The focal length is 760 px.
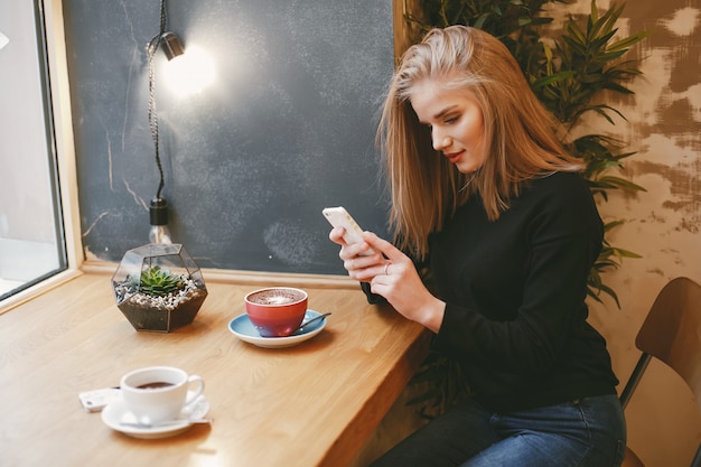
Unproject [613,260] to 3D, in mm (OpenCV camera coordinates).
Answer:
(684, 70, 1987)

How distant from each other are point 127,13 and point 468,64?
2.88 ft

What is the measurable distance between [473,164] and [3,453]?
35.2 inches

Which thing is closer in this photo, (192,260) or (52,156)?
(192,260)

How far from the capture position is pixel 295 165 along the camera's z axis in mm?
1732

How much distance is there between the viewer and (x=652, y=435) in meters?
2.08

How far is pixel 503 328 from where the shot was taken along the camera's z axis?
1.31 meters

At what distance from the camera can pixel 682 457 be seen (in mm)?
2076

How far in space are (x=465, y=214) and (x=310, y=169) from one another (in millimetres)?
390

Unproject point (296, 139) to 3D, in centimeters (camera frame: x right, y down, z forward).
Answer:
(-12, -21, 172)

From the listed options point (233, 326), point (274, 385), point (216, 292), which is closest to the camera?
point (274, 385)

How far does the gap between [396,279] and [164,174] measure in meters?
0.75

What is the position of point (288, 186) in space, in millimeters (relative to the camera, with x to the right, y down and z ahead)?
(-142, -108, 1748)

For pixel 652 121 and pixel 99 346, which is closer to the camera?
pixel 99 346

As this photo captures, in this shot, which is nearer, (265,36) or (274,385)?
(274,385)

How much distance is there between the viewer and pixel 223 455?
3.31ft

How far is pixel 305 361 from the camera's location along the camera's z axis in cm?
133

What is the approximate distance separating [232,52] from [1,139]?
562 millimetres

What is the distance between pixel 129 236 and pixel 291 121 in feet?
1.73

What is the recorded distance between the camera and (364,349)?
1390 mm

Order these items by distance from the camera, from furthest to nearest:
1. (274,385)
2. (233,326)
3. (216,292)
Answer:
1. (216,292)
2. (233,326)
3. (274,385)

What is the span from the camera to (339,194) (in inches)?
67.3

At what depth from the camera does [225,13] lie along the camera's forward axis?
66.9 inches
